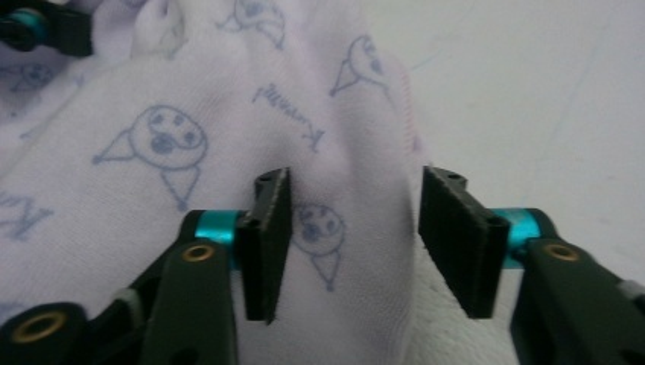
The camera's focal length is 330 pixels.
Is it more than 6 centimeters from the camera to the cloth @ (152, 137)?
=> Yep
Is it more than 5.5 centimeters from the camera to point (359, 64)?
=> Yep
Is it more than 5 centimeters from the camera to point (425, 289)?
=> Yep
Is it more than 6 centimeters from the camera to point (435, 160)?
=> Yep
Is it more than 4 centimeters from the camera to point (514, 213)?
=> Yep
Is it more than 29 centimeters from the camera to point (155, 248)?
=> Nope
